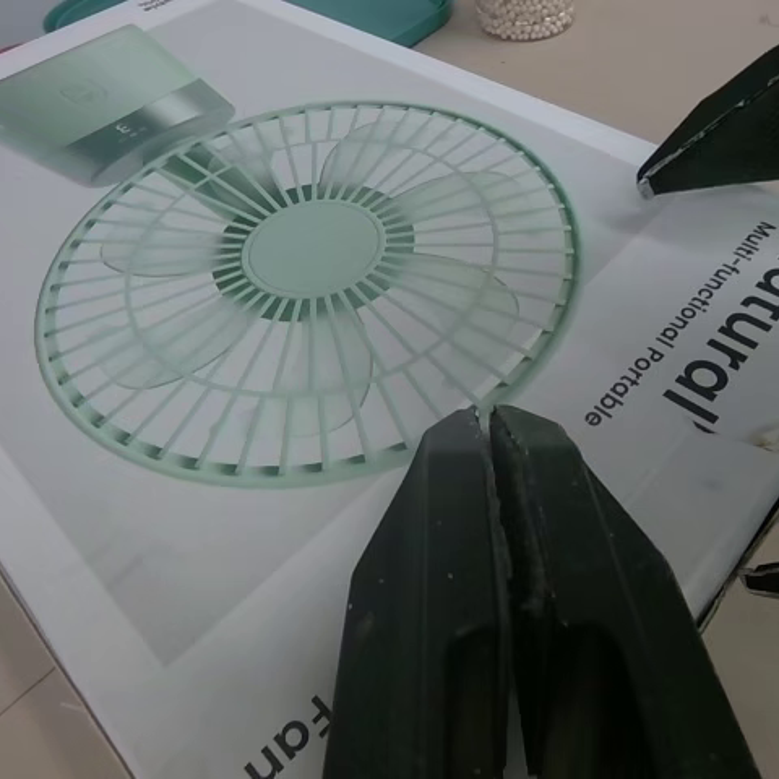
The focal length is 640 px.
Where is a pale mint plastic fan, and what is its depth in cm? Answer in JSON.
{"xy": [318, 279], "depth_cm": 12.5}
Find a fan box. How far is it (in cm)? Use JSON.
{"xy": [698, 336], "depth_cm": 11.3}
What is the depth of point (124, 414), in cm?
10.7
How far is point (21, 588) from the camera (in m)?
0.090
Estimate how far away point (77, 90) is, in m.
0.174
